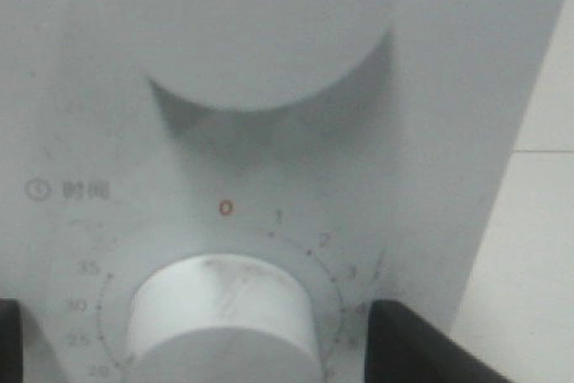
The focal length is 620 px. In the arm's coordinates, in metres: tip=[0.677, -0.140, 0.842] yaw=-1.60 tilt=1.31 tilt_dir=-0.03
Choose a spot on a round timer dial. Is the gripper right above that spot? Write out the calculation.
Round timer dial: at (221, 333)
Where the gripper would land: (197, 339)
Offset right in the image ~ 0.003 m
Offset up in the image ~ -0.011 m
Image right, in the arm's axes = (cos(yaw), sin(yaw)) = (cos(-1.60), sin(-1.60)) = (-0.029, -1.000)
Image up, in the arm's axes = (-sin(yaw), cos(yaw)) = (1.000, -0.029)
Move = offset right * image right + offset up * image up = 0.003 * (-0.029, -1.000) + (-0.011) * (1.000, -0.029) = (-0.011, -0.003) m
Goal = tip + move = (0.677, -0.140) + (-0.011, -0.003) = (0.666, -0.143) m
Distance to move = sqrt((-0.011)**2 + (-0.003)**2) = 0.011 m
Lined up (within 0.02 m)? 0.011 < 0.02, so yes
